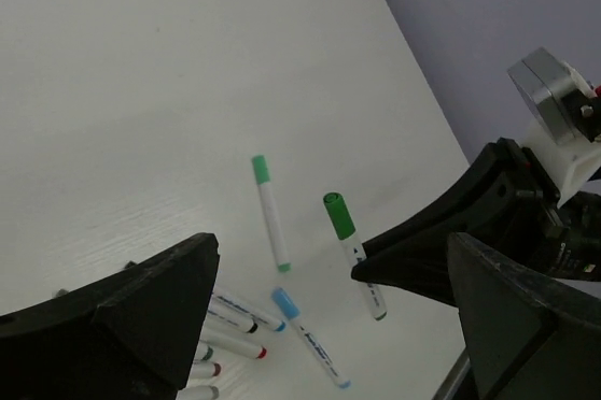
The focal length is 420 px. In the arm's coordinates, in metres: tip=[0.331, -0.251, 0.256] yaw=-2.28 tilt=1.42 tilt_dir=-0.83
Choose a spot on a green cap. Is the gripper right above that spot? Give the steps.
Green cap: pixel (334, 200)
Where the gripper would land: (129, 331)
Error right in the picture ≈ 0.056 m
Error up in the picture ≈ 0.060 m
Picture right, in the arm's axes = (cos(yaw), sin(yaw)) = (cos(-2.28), sin(-2.28)) = (-0.651, -0.759)
Picture up, in the arm's axes = (-sin(yaw), cos(yaw)) = (0.759, -0.651)
Move = error right × picture right + error up × picture up = 0.056 × (-0.651, -0.759) + 0.060 × (0.759, -0.651) = (0.009, -0.082) m
Goal = tip + move = (0.331, -0.251) + (0.009, -0.082) = (0.340, -0.333) m
Length of the move = √(0.009² + (-0.082)²) = 0.082 m
Lined up (within 0.02 m)? 0.082 ≥ 0.02, so no
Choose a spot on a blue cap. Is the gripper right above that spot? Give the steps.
Blue cap: pixel (281, 299)
Where the gripper would land: (129, 331)
Error right in the picture ≈ 0.128 m
Error up in the picture ≈ 0.044 m
Picture right, in the arm's axes = (cos(yaw), sin(yaw)) = (cos(-2.28), sin(-2.28)) = (-0.651, -0.759)
Picture up, in the arm's axes = (-sin(yaw), cos(yaw)) = (0.759, -0.651)
Move = error right × picture right + error up × picture up = 0.128 × (-0.651, -0.759) + 0.044 × (0.759, -0.651) = (-0.050, -0.126) m
Goal = tip + move = (0.331, -0.251) + (-0.050, -0.126) = (0.281, -0.377) m
Length of the move = √((-0.050)² + (-0.126)²) = 0.136 m
Lined up (within 0.02 m)? 0.136 ≥ 0.02, so no
